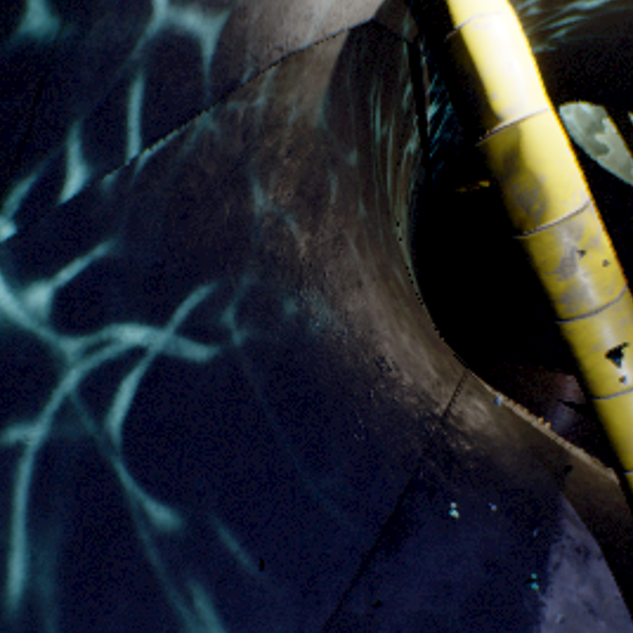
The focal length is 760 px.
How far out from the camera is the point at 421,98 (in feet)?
21.7

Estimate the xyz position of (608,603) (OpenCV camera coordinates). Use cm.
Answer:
(165, 162, 410)

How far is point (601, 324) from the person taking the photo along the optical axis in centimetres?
373

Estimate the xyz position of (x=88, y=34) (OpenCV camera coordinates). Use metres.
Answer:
(-0.61, -0.76, 2.12)

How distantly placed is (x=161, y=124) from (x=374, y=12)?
1874mm

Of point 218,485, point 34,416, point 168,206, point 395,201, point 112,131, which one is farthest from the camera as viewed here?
point 395,201

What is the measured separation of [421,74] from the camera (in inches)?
236

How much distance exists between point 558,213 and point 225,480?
2017mm

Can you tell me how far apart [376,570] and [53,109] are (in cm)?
265

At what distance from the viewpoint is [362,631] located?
355 centimetres

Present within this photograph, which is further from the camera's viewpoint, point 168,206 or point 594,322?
point 594,322

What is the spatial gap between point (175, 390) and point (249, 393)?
1.44 ft

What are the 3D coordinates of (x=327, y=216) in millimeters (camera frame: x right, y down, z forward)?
(71, -557, 4338)

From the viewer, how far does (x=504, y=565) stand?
4.03 metres

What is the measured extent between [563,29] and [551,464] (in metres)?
5.68

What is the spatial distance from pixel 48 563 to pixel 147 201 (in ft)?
4.67

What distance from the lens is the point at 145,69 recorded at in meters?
2.47

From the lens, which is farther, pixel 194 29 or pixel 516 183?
pixel 516 183

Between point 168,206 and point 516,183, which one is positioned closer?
point 168,206

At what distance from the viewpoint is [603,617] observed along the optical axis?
13.2ft

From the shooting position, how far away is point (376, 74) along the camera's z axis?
503cm

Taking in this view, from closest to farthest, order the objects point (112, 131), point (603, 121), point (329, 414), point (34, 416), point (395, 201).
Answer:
1. point (112, 131)
2. point (34, 416)
3. point (329, 414)
4. point (395, 201)
5. point (603, 121)

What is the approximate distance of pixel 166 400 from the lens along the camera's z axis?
3.29m
